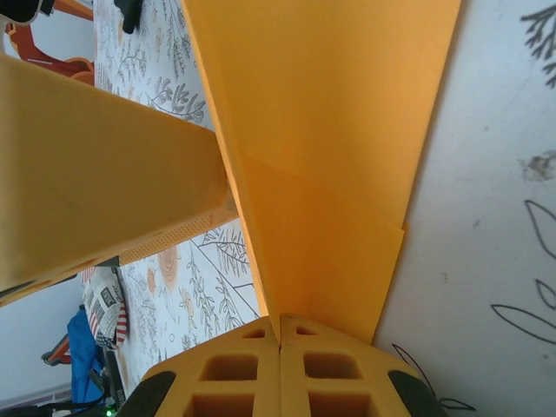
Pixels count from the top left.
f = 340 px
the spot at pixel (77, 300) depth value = 64.3 centimeters
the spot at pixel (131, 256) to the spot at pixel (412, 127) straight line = 10.1 centimeters
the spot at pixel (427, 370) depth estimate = 6.8 centimeters
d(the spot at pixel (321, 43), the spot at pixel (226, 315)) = 11.5 centimeters
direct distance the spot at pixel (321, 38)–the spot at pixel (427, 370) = 7.4 centimeters
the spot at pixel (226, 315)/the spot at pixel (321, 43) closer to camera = the spot at pixel (321, 43)
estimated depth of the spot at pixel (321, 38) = 7.6 centimeters
